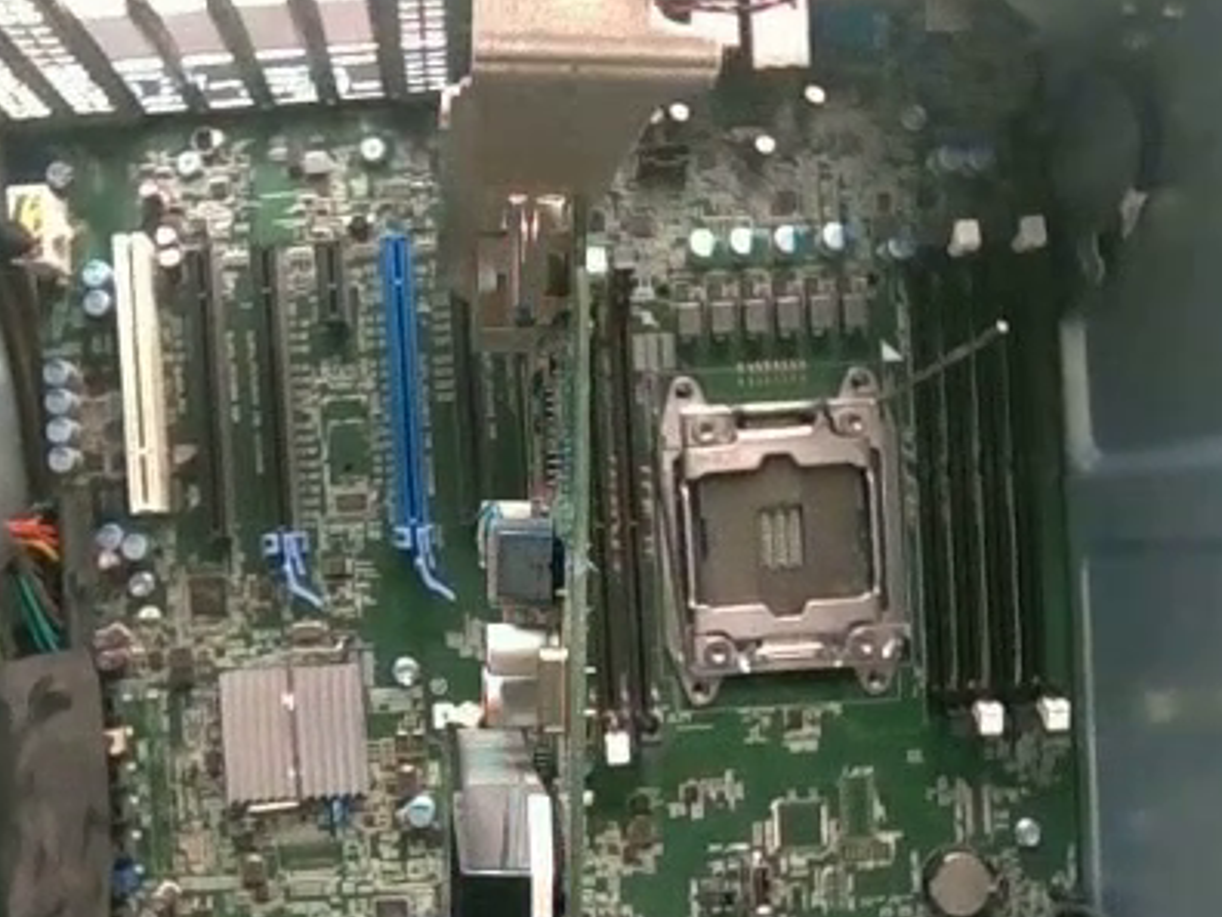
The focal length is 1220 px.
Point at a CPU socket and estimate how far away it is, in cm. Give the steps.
Location: (779, 495)
Endpoints: (776, 407), (790, 672)
Span in the image = √((790 - 776)² + (672 - 407)²) = 265 px
True span ≈ 8.3 cm
Distance = focal length × true span / span in the image = 1220 × 8.3 / 265 = 38.2 cm
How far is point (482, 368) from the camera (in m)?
0.383
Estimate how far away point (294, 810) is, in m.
0.388
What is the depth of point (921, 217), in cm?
38.1
